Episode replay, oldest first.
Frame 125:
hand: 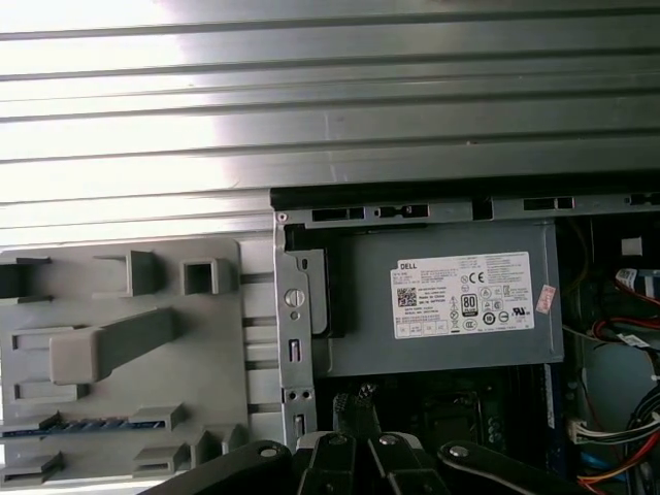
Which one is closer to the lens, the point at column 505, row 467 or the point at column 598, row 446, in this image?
The point at column 505, row 467.
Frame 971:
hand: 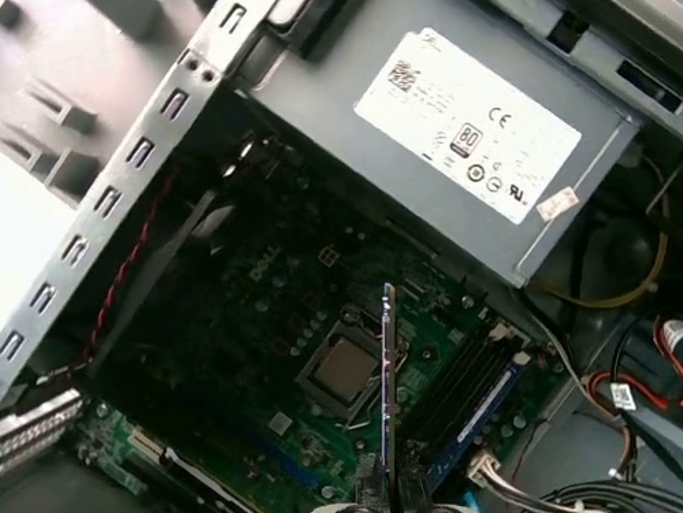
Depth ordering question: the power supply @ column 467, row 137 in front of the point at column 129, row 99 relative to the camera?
yes
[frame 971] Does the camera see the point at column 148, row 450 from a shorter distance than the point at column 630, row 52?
no
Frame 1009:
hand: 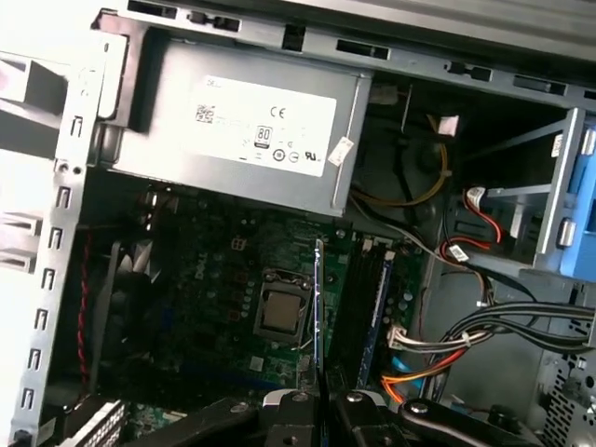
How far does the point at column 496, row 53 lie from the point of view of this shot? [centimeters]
I'd estimate 18.3 cm.
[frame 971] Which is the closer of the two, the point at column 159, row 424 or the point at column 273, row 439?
Looks like the point at column 159, row 424.
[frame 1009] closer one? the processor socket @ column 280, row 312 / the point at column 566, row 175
Going with the point at column 566, row 175.
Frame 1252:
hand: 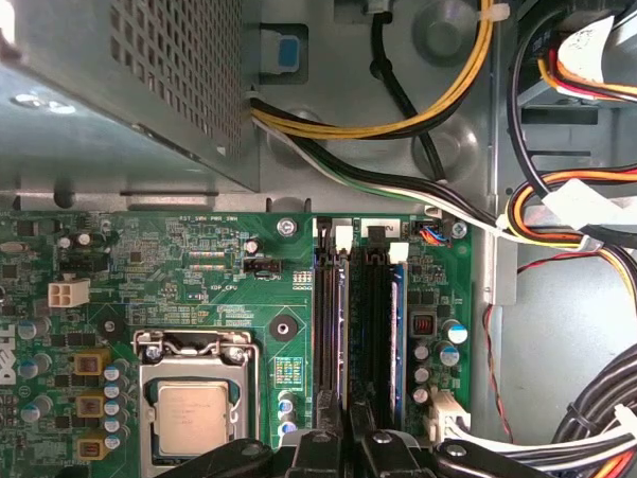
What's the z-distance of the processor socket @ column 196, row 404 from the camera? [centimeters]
Around 17.5 cm.
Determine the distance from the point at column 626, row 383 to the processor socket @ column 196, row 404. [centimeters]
Just about 15.6 cm.
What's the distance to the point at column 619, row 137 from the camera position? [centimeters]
Somewhere near 18.1 cm.
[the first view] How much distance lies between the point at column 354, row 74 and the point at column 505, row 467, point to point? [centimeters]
It's about 36.0 cm.
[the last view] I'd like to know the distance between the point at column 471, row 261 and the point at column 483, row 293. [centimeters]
Just about 1.9 cm.
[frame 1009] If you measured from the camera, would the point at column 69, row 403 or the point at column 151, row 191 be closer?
The point at column 69, row 403 is closer.
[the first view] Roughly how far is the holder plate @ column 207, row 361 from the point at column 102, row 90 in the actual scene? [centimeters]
Around 27.2 cm, point to point.
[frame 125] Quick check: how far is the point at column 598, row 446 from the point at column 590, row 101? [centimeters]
Roughly 31.0 cm.
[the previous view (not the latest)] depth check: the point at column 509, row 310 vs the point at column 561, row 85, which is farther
The point at column 509, row 310, I'd say.
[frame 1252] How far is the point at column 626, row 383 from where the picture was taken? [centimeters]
Estimated at 12.8 cm.
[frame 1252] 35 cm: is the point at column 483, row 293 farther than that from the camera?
no
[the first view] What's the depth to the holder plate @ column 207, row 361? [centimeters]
I'd estimate 36.9 cm.
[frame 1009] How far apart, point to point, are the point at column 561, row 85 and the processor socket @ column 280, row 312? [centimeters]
Somewhere around 26.3 cm.
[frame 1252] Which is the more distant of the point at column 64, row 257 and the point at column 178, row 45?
The farther one is the point at column 64, row 257.
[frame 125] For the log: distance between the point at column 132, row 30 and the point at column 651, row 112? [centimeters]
About 49.9 cm apart.
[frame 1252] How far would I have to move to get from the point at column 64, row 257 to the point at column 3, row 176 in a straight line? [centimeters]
The distance is about 5.8 cm.
